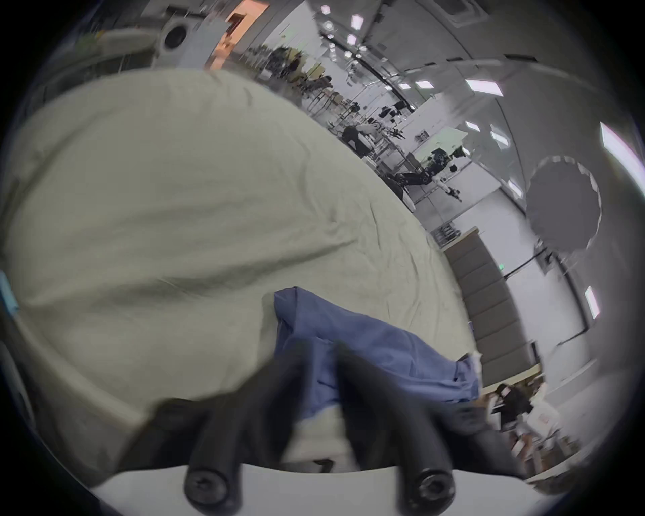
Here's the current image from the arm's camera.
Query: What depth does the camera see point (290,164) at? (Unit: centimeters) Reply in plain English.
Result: The depth of point (290,164) is 35.3 centimeters.
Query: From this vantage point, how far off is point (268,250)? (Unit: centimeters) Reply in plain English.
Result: From the lens, point (268,250) is about 20.5 centimeters away.
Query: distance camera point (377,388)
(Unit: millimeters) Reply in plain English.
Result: Looking through the camera, point (377,388) is about 63 millimeters away.
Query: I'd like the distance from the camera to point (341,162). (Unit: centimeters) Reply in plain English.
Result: The distance between the lens and point (341,162) is 61.9 centimeters.
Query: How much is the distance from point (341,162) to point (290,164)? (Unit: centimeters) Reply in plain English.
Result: The real-world distance between point (341,162) and point (290,164) is approximately 33.2 centimeters.
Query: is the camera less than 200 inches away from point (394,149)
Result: yep
